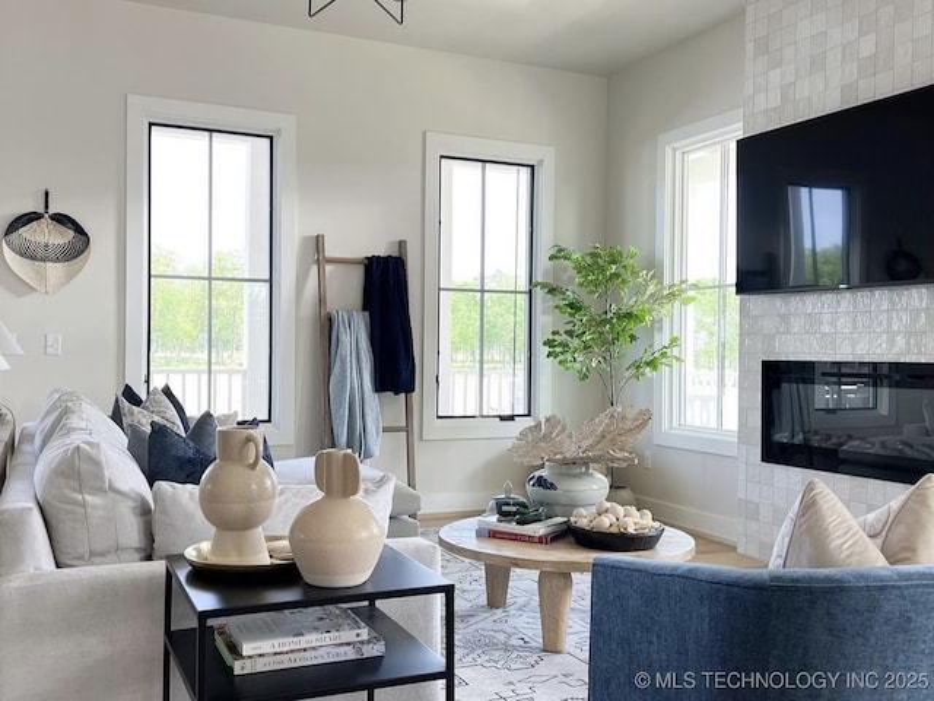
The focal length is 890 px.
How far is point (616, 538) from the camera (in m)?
2.98
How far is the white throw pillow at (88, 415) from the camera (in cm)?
305.9
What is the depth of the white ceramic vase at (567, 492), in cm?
332.0
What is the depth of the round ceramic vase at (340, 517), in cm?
166.2
